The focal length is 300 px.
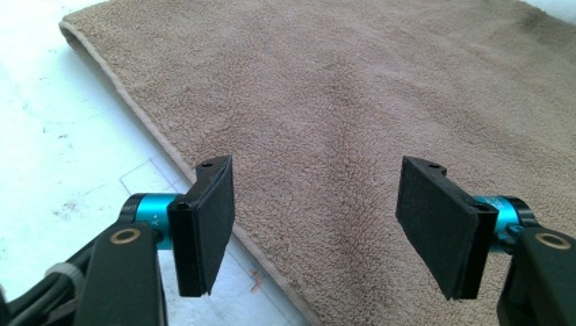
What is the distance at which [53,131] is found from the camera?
0.185 meters

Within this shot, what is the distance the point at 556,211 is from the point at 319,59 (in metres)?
0.179

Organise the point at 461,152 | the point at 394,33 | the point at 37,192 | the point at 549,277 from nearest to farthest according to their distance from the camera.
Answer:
the point at 549,277 < the point at 37,192 < the point at 461,152 < the point at 394,33

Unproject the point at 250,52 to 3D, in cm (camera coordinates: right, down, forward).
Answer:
(-3.0, -8.8, 23.3)

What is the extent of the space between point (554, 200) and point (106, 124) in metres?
0.277

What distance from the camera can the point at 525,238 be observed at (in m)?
0.064

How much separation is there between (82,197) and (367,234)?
0.154 metres

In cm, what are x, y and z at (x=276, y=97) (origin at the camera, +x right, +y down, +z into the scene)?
(-0.8, -4.6, 20.4)

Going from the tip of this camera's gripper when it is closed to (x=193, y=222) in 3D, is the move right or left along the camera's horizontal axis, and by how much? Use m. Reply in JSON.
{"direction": "left", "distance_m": 0.032}

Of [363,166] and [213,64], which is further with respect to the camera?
[213,64]

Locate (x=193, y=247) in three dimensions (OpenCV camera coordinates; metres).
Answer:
(-0.022, 0.020, 0.070)

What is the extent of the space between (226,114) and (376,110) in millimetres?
101

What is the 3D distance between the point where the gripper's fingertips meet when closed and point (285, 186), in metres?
0.053

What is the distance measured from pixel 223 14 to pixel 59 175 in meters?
0.187

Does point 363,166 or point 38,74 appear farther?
point 38,74

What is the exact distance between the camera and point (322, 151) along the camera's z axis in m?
0.179

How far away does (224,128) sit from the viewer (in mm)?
187

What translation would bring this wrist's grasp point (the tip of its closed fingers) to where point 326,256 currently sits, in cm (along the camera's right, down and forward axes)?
(0.9, 3.8, 3.1)

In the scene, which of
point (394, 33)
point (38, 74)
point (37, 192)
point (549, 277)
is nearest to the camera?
point (549, 277)

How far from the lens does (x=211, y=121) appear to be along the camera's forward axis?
0.628ft

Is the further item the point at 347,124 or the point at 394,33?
the point at 394,33

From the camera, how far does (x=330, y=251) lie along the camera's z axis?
146 mm

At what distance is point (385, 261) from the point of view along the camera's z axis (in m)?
0.144

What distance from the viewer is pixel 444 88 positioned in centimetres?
21.9

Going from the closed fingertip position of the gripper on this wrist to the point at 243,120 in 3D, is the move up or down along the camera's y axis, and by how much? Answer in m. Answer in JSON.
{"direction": "up", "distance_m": 0.035}

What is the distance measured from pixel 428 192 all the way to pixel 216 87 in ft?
0.545

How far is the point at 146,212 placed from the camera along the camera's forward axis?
0.259 ft
